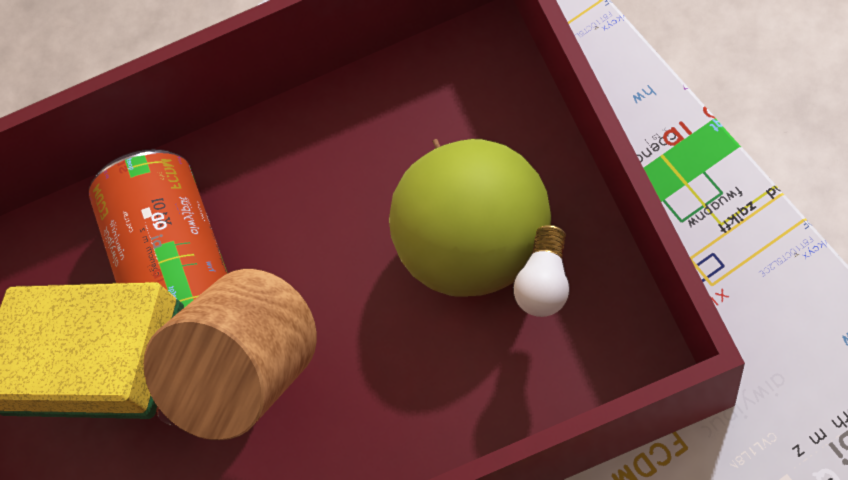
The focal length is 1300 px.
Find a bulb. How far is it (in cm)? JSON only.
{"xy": [543, 275], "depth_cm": 57.0}
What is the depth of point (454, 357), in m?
0.635
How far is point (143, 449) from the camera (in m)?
0.645
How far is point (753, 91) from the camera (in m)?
1.633
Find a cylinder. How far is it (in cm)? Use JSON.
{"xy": [230, 354], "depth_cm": 53.1}
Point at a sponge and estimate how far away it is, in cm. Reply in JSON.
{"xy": [80, 349], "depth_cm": 58.9}
